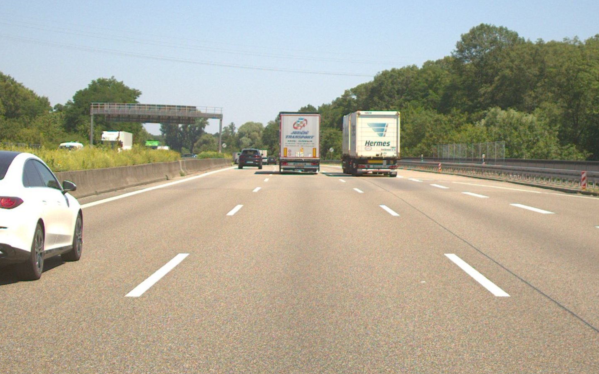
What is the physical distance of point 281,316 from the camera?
13.1 meters

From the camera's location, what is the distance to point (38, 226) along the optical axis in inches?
610

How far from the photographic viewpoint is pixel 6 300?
14.0 metres

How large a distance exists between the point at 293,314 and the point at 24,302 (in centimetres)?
278

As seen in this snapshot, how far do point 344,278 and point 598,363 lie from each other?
679 centimetres

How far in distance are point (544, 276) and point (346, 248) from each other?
491 centimetres

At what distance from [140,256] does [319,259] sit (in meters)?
2.57

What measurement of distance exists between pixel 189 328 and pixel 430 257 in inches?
329

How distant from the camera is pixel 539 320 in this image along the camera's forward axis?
12.8 m

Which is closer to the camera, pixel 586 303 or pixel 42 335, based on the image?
pixel 42 335

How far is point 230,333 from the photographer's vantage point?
38.8ft

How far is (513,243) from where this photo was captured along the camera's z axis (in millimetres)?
23216

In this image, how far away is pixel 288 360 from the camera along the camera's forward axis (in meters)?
10.4

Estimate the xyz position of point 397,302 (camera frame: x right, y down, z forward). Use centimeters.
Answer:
(98, 114, 1419)

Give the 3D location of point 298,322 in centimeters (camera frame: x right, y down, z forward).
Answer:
(-1, 118, 1249)

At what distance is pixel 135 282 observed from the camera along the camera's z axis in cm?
1606

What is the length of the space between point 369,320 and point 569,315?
6.31 ft

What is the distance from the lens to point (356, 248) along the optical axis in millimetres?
21615

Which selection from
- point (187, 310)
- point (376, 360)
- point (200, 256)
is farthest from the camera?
point (200, 256)

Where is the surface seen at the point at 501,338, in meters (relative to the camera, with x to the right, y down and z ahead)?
(1.64, 1.22, 11.60)

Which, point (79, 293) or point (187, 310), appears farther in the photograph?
point (79, 293)

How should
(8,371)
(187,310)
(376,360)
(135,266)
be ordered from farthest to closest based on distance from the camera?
1. (135,266)
2. (187,310)
3. (376,360)
4. (8,371)

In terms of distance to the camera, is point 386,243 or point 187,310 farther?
point 386,243
